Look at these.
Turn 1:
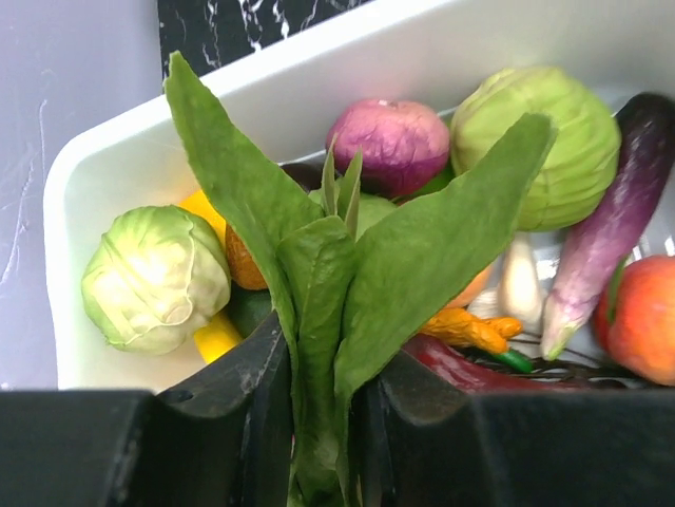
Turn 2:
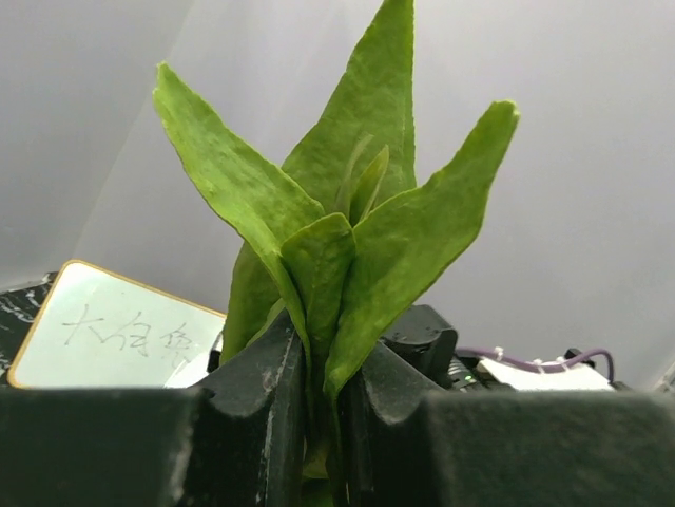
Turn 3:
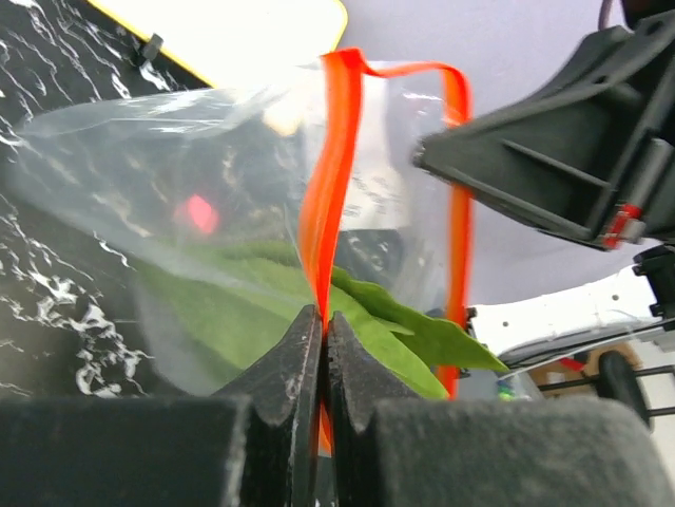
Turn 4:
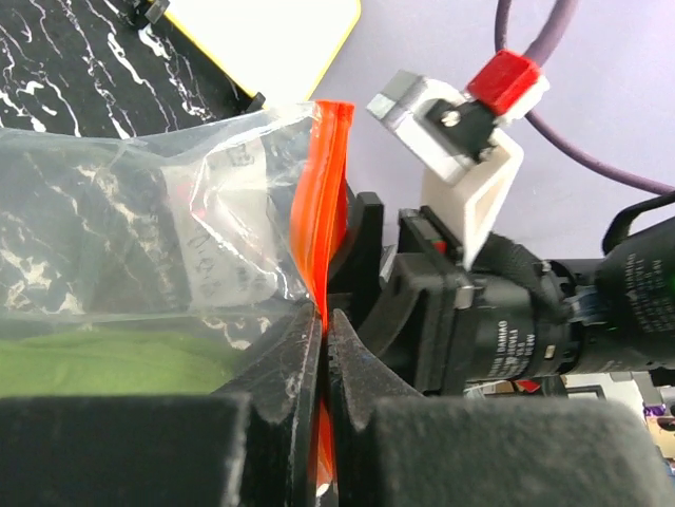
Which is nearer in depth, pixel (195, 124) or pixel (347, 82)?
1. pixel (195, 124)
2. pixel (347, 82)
1
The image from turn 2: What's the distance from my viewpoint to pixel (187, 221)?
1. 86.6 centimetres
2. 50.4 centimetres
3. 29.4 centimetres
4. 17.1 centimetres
1
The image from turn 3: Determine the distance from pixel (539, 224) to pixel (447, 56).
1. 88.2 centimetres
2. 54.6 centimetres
2
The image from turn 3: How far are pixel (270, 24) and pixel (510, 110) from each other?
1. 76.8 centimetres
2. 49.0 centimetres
2
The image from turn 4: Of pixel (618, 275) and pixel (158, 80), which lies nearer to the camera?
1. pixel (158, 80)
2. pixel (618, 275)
2
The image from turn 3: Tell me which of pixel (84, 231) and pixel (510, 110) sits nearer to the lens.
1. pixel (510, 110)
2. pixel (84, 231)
1
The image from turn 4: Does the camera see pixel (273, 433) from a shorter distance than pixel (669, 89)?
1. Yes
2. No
1
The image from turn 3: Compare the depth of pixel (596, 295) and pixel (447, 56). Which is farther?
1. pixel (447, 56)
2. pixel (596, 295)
1
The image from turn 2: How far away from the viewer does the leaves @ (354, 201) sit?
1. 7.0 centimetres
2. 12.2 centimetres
2
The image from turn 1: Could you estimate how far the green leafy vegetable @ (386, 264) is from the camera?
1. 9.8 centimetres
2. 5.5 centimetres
1
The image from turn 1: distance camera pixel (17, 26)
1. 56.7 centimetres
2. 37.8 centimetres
2
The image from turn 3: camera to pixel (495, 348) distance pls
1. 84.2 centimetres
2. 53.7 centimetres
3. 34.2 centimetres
2
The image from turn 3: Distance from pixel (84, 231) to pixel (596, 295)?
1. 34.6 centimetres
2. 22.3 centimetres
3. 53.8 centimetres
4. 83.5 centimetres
3
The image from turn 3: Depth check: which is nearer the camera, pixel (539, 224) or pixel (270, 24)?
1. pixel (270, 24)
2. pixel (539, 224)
2
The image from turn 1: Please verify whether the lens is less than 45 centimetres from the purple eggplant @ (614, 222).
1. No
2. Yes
2
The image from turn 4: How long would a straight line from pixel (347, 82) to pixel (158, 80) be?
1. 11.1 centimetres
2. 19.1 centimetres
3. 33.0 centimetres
3
